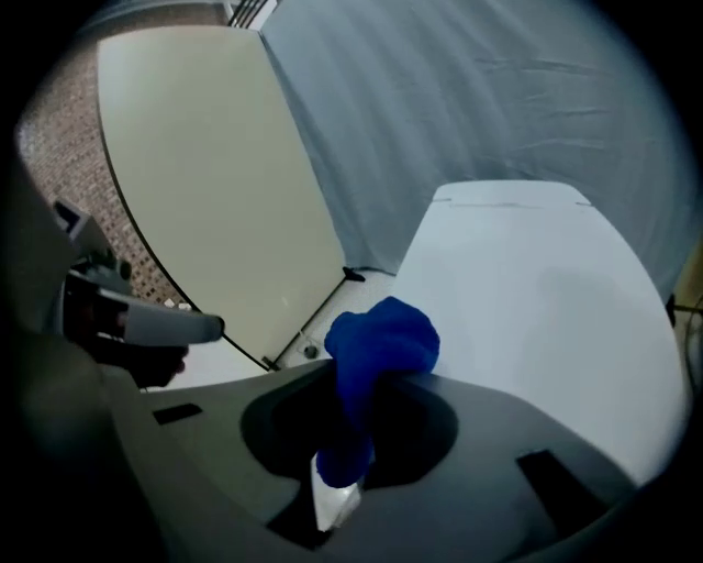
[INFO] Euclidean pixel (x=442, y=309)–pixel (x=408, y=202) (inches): 25.0
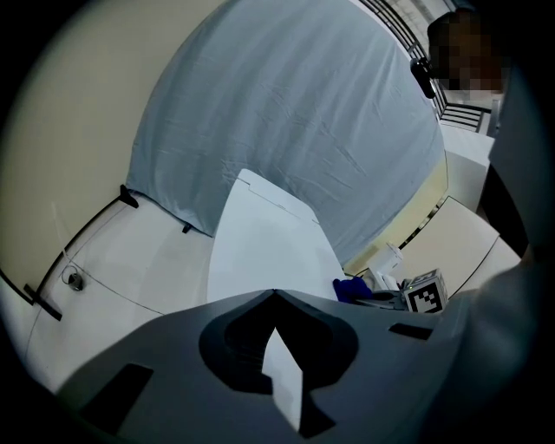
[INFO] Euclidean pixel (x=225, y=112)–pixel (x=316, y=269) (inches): 29.0
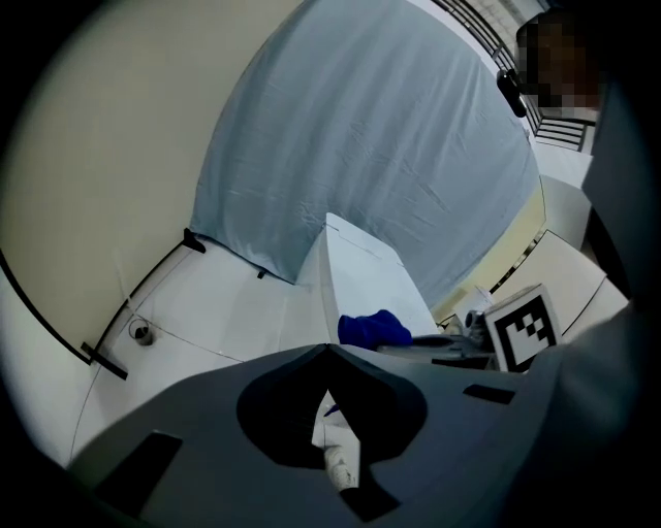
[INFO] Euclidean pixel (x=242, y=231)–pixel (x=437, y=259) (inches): 48.5
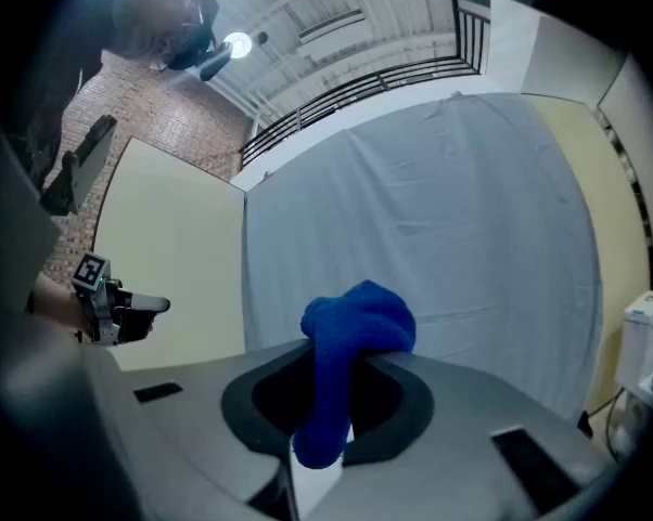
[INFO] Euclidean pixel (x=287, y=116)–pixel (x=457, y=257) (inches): 130.1
